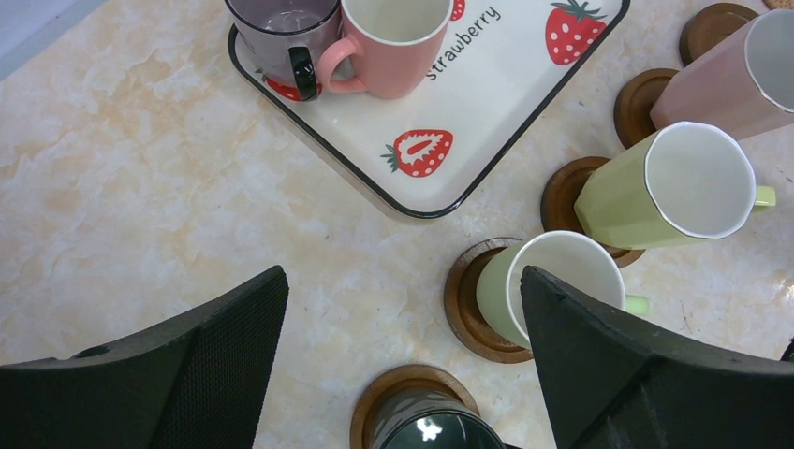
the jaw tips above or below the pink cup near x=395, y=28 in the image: Below.
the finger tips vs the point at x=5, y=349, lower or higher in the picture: Higher.
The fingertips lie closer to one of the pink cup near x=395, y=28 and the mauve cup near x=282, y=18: the pink cup.
